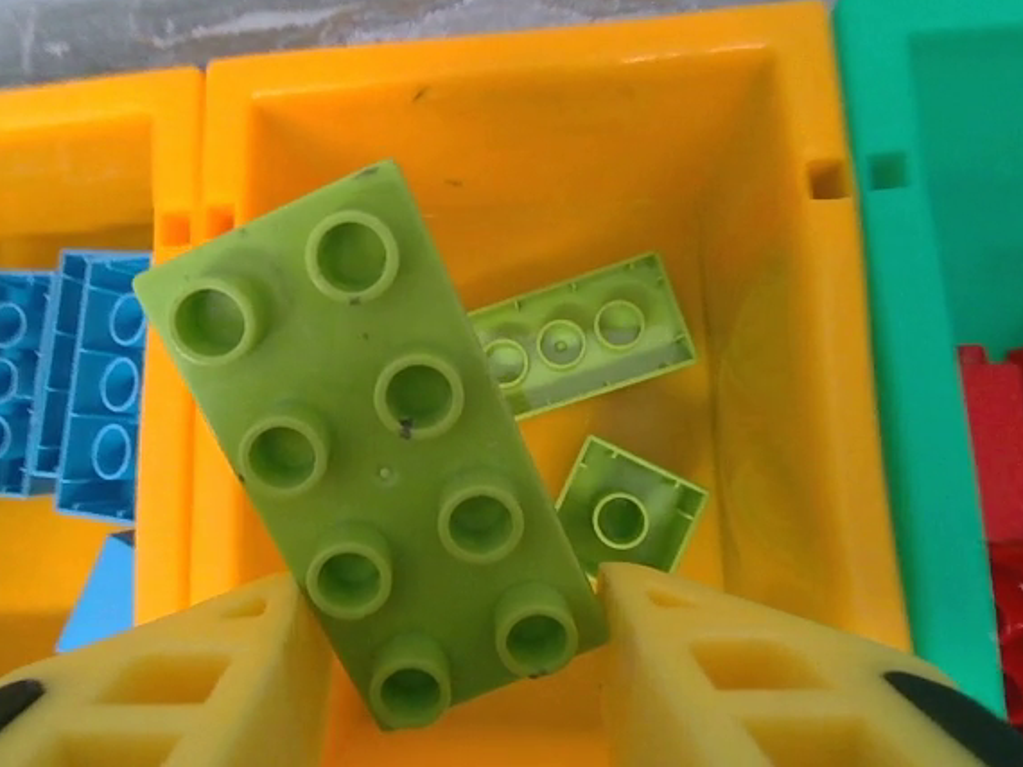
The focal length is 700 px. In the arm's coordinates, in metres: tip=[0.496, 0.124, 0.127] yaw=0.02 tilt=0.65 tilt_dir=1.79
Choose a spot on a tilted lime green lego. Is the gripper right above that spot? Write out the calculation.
Tilted lime green lego: pixel (370, 444)
Where the gripper would land: (460, 602)
Gap right in the picture ≈ -0.008 m
Gap up in the picture ≈ 0.021 m
Picture right, in the arm's axes = (cos(yaw), sin(yaw)) = (cos(0.02), sin(0.02)) = (1.000, 0.020)
Picture up, in the arm's axes = (-sin(yaw), cos(yaw)) = (-0.020, 1.000)
Move = gap right × picture right + gap up × picture up = -0.008 × (1.000, 0.020) + 0.021 × (-0.020, 1.000) = (-0.008, 0.021) m
Target = tip + move = (0.496, 0.124) + (-0.008, 0.021) = (0.488, 0.145) m
Length of the move = √((-0.008)² + 0.021²) = 0.022 m
Lined up (within 0.02 m)? 0.022 ≥ 0.02, so no
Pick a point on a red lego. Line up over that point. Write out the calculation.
Red lego: pixel (993, 426)
Where the gripper would land: (460, 602)
Gap right in the picture ≈ 0.106 m
Gap up in the picture ≈ 0.025 m
Picture right, in the arm's axes = (cos(yaw), sin(yaw)) = (cos(0.02), sin(0.02)) = (1.000, 0.020)
Picture up, in the arm's axes = (-sin(yaw), cos(yaw)) = (-0.020, 1.000)
Move = gap right × picture right + gap up × picture up = 0.106 × (1.000, 0.020) + 0.025 × (-0.020, 1.000) = (0.105, 0.027) m
Target = tip + move = (0.496, 0.124) + (0.105, 0.027) = (0.601, 0.151) m
Length of the move = √(0.105² + 0.027²) = 0.108 m
Lined up already (within 0.02 m)? 0.108 ≥ 0.02, so no
